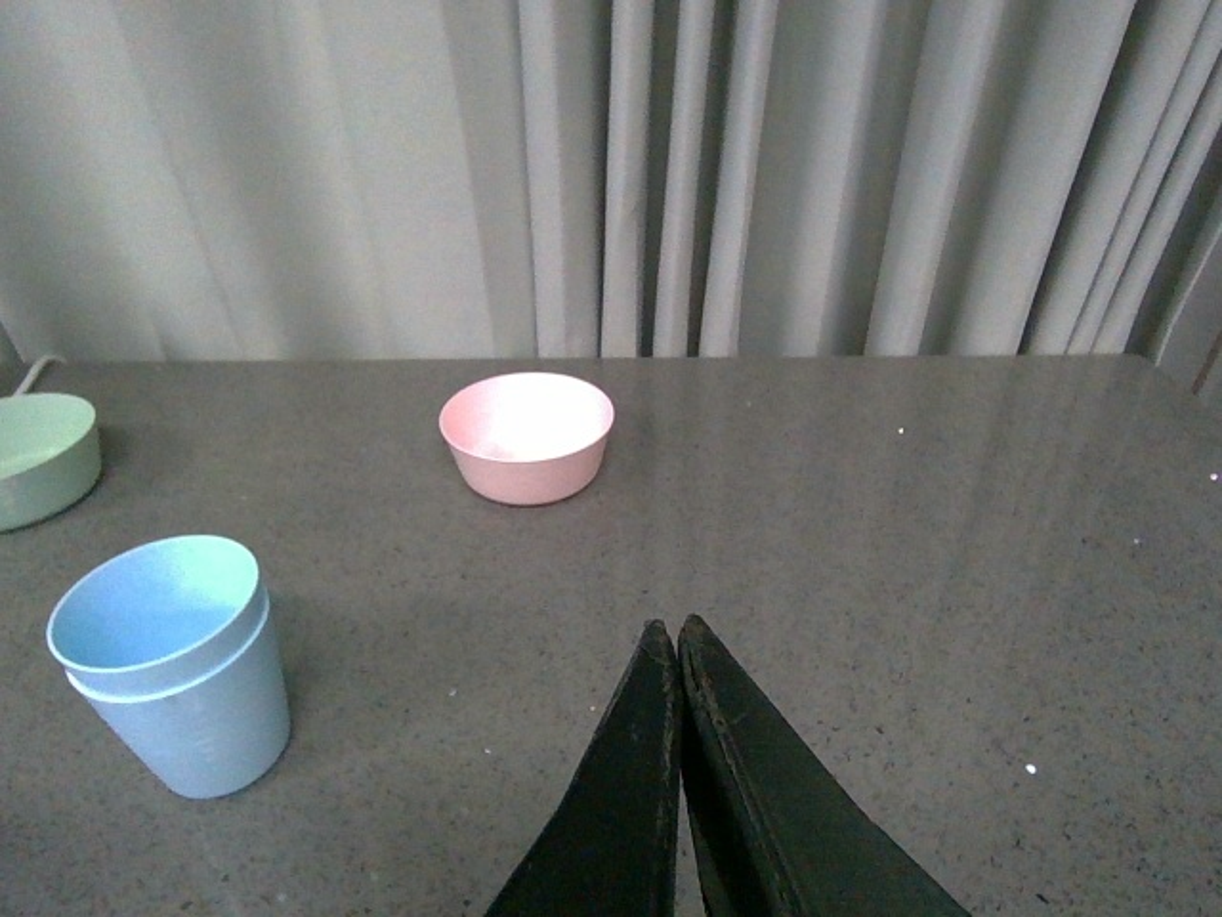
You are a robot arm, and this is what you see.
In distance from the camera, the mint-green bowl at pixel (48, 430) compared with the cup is farther.
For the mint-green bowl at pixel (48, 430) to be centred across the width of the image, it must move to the right.
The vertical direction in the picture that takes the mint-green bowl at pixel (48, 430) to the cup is down.
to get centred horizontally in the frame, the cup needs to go right.
